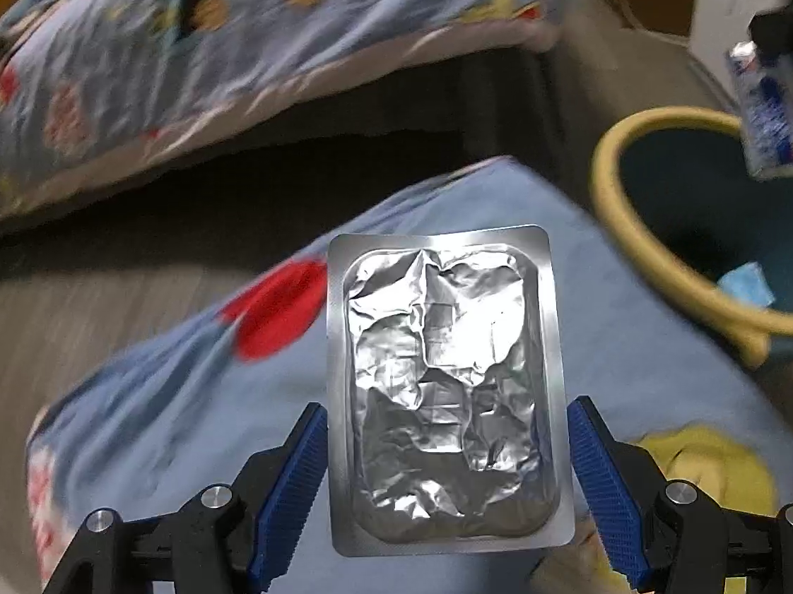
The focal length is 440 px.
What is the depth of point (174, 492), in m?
0.220
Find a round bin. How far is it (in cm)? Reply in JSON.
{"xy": [676, 198], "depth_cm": 42.3}
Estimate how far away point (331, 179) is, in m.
0.751
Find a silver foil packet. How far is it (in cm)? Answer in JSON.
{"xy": [449, 434], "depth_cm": 10.5}
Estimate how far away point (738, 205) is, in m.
0.395
